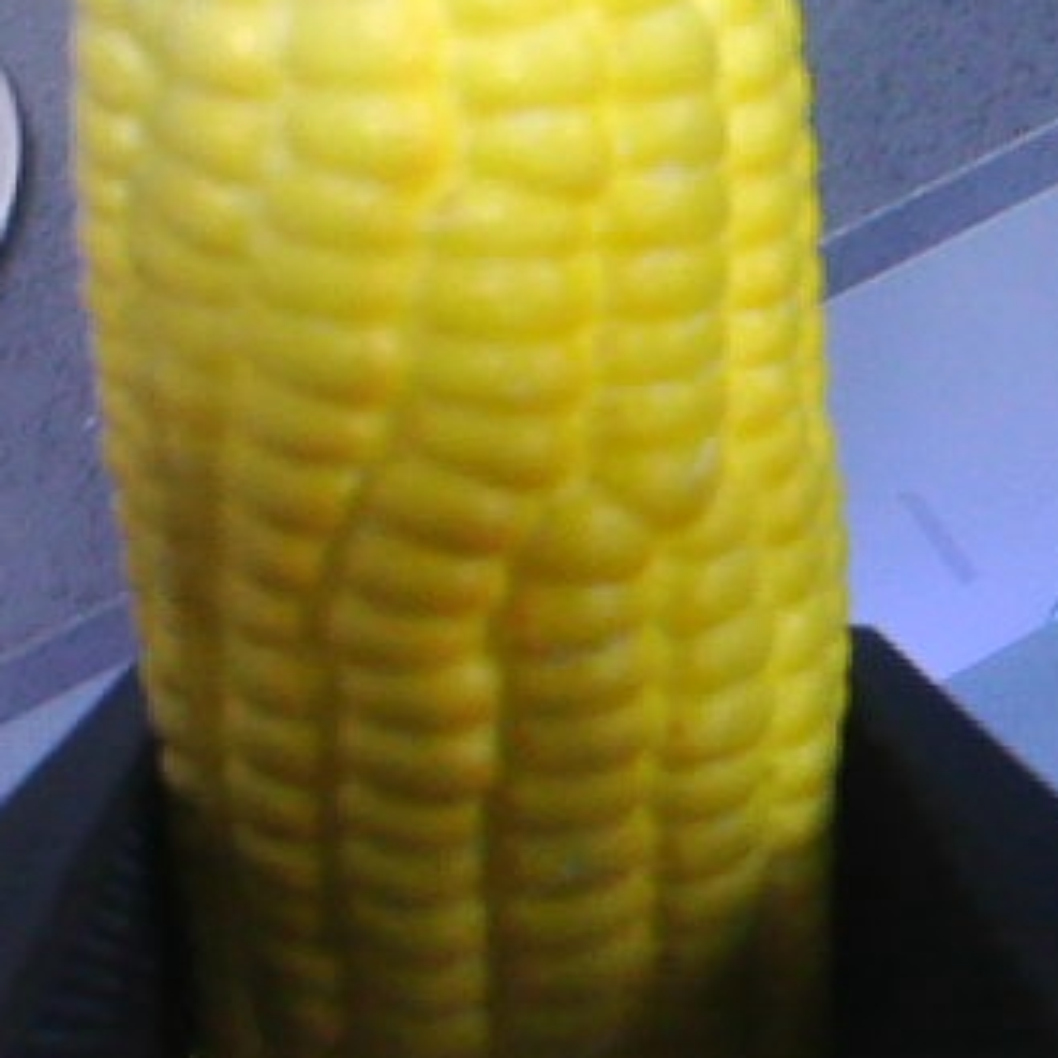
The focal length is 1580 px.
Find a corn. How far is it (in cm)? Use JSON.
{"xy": [445, 130], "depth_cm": 8.0}
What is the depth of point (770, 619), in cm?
9.3
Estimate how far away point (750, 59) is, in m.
0.087
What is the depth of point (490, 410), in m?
0.083
